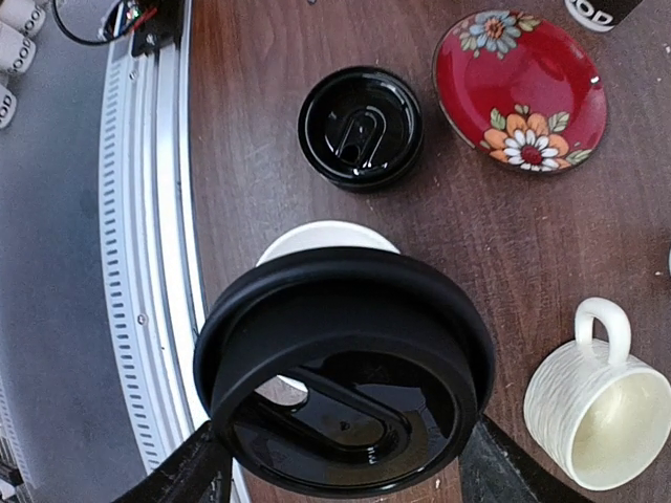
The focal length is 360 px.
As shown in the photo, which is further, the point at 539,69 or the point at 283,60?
the point at 283,60

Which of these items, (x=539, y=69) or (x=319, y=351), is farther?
(x=539, y=69)

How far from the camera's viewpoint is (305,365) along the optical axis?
0.077 meters

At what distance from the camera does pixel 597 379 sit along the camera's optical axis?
0.175 metres

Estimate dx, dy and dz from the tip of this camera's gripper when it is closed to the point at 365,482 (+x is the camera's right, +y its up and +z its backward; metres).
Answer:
(0.006, -0.018, -0.001)

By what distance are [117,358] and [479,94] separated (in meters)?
0.433

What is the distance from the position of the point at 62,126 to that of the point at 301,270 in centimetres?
48.6

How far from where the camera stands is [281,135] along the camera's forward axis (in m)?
0.297

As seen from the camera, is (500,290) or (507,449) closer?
(507,449)

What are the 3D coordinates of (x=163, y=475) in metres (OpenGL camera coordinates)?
(-0.039, -0.049, -0.060)

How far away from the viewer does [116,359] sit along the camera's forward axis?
12.45 inches

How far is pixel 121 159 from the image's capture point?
32.8 cm

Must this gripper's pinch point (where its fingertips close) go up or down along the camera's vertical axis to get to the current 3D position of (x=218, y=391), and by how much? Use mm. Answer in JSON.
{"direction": "up", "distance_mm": 20}

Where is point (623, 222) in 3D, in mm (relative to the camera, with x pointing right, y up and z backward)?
(245, 23, -240)

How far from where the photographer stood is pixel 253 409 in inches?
3.23

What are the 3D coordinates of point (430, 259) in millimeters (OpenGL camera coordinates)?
(69, -8, -270)

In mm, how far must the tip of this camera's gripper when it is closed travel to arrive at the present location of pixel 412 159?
189

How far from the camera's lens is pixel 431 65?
0.277 m

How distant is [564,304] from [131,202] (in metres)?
0.415

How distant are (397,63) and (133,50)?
0.310m

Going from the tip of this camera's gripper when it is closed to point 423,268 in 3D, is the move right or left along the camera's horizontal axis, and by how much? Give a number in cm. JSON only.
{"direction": "right", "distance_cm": 1.7}

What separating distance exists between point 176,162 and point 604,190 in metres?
0.394

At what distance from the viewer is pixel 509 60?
25.8cm

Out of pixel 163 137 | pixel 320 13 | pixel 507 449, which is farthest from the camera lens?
pixel 163 137

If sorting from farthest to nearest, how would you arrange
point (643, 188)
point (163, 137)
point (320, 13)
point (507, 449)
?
1. point (163, 137)
2. point (320, 13)
3. point (643, 188)
4. point (507, 449)

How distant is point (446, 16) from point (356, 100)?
0.140m

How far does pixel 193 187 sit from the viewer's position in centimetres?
31.0
